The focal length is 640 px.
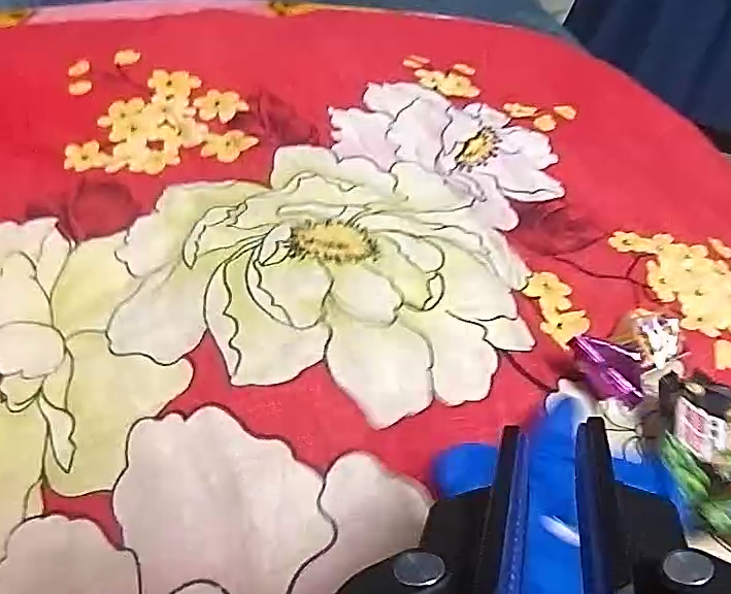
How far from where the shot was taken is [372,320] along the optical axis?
0.761 feet

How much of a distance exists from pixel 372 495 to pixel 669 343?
0.529 feet

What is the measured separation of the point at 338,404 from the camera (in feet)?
0.661

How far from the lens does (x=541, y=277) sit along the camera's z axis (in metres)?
0.284

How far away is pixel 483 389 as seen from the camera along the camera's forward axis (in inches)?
8.45

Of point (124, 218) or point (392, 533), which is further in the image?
point (124, 218)

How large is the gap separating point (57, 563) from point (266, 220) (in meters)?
0.164

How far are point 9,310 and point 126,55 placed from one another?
20.3 centimetres

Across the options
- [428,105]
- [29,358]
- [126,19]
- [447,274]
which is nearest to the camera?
[29,358]

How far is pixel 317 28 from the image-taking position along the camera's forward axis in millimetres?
458

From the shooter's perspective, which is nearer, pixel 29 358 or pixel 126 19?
pixel 29 358

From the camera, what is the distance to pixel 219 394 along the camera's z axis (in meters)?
0.201

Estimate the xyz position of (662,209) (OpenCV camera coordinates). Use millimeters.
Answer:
(178, -54, 353)

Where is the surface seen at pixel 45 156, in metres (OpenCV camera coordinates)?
(-0.169, -0.069, 0.293)

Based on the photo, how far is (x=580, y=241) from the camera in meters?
0.312

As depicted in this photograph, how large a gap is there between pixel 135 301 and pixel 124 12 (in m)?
0.347

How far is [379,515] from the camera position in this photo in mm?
172

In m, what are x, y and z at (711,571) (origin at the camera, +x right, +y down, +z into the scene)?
(0.041, 0.035, 0.065)

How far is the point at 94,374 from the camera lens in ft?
0.669

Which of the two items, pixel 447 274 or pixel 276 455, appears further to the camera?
pixel 447 274

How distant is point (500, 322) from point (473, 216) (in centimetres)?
8.8

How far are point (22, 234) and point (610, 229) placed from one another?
0.297m

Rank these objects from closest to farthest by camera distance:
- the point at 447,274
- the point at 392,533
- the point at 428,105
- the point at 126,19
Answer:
the point at 392,533, the point at 447,274, the point at 428,105, the point at 126,19
